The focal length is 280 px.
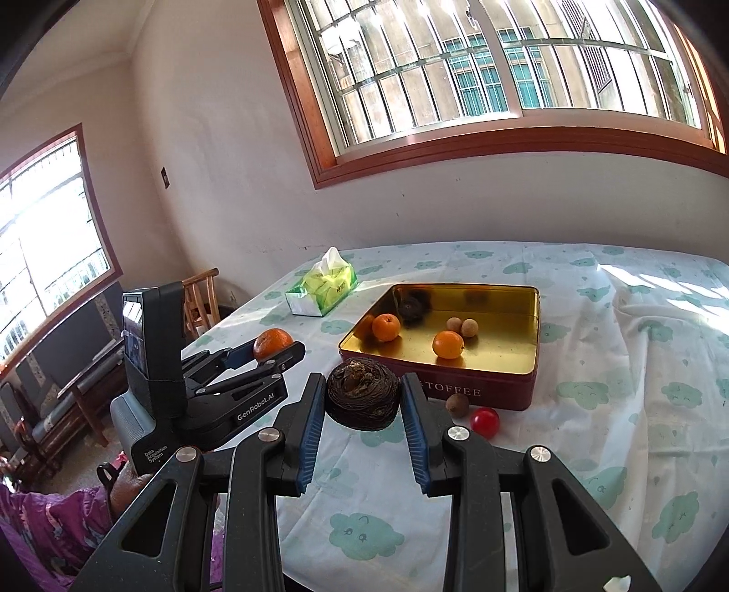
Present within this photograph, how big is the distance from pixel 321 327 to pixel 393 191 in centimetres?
57.4

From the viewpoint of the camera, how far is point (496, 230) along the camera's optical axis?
2.379 feet

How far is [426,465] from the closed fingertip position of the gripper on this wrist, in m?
0.06

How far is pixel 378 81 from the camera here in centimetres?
83.2

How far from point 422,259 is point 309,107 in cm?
77.1

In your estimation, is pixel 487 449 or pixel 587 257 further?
pixel 587 257

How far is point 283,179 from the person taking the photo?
3.638 feet

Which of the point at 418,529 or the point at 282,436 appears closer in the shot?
the point at 282,436

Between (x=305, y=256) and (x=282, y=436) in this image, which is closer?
(x=282, y=436)

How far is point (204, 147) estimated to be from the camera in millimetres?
1329

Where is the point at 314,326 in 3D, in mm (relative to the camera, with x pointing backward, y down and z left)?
(-521, 30, 92)

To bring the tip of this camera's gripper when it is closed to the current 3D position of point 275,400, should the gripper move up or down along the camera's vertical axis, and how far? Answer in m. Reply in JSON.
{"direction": "down", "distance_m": 0.027}

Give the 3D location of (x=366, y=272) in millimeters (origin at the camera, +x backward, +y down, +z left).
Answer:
(-680, -92, -6)

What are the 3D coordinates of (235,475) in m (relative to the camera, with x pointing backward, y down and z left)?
(-0.059, 0.044, 0.034)

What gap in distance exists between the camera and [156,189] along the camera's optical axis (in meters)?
2.09

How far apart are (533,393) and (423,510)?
0.550 ft

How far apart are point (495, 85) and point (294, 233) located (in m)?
1.05

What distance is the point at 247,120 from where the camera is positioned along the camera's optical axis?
103.1 centimetres

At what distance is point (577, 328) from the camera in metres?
0.30

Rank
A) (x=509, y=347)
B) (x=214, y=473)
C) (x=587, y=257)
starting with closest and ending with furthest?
(x=214, y=473) → (x=509, y=347) → (x=587, y=257)

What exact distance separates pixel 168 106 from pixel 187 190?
77.5 centimetres

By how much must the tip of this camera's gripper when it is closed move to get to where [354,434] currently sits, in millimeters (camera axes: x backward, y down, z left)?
(-155, 98, 11)

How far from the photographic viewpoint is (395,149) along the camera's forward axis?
77.4cm

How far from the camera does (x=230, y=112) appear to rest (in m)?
1.06

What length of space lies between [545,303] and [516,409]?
8.57 inches

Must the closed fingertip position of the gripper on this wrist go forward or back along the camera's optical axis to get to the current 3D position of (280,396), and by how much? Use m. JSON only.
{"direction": "forward", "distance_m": 0.057}

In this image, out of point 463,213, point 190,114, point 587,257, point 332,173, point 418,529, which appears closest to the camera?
point 418,529
